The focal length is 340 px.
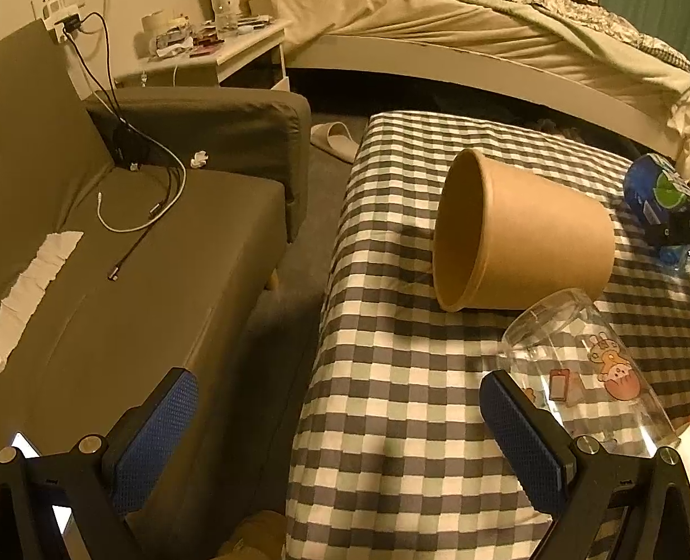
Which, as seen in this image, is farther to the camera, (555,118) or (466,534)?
(555,118)

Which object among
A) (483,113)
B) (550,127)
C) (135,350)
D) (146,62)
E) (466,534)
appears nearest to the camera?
(466,534)

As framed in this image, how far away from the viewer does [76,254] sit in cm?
49.3

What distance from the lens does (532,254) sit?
0.14 m

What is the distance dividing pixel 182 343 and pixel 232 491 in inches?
14.27

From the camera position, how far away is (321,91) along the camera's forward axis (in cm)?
140.6

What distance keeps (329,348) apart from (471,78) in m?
1.21

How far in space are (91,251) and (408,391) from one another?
0.60 meters

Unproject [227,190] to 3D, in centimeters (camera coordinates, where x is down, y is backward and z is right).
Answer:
(-16.3, -58.5, -21.3)

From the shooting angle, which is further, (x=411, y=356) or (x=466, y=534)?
(x=411, y=356)

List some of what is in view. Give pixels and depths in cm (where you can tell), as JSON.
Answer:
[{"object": "clear plastic cup", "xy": [580, 367]}, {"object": "checked tablecloth", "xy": [394, 395], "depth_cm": 16.5}, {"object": "brown paper cup", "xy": [523, 238], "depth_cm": 13.8}, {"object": "sofa", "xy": [71, 227], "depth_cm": 53.6}]

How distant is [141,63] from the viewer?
2.407ft

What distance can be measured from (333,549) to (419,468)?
0.186ft

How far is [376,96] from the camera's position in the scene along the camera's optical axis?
1.42 m

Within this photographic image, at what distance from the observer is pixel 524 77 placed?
3.094ft

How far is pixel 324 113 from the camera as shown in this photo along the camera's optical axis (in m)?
1.35

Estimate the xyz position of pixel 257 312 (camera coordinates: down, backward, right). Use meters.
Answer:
(0.077, -0.799, -0.207)

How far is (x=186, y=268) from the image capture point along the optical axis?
48.2 cm
